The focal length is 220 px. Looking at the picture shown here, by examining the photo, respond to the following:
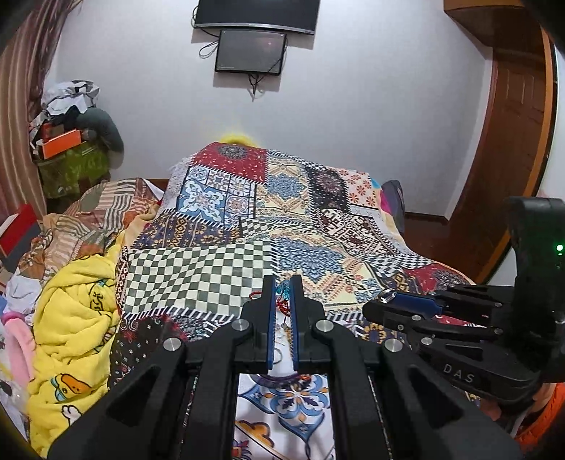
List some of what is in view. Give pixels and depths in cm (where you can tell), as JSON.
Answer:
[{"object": "wooden door", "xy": [511, 138]}, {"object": "ring", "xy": [387, 294]}, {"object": "patchwork quilt", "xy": [320, 217], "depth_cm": 64.7}, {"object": "red beaded bracelet", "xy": [283, 307]}, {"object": "yellow cartoon blanket", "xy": [74, 319]}]

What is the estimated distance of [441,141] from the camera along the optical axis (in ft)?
4.716

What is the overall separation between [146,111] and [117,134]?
10.33 inches

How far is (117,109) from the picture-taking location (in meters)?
1.058

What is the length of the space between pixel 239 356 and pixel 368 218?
2.353 ft

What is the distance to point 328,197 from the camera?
2.322ft

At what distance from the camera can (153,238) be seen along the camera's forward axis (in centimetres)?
43.1

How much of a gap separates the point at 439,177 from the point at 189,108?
6.966 ft

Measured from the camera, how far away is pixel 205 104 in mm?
1190

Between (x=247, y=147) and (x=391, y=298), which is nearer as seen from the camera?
(x=391, y=298)

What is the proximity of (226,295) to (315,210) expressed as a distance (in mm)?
442

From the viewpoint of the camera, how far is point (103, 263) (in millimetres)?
350

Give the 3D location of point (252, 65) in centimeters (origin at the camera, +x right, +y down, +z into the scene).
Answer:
(-17.7, -95.3, 102.4)

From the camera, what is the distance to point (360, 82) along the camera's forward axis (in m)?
1.182

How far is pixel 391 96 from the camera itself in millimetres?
1231

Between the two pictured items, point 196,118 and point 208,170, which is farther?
point 196,118

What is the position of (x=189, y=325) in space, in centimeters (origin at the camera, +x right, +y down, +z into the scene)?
(-11.7, 12.1, 24.4)

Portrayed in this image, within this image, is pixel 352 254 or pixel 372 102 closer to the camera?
pixel 352 254
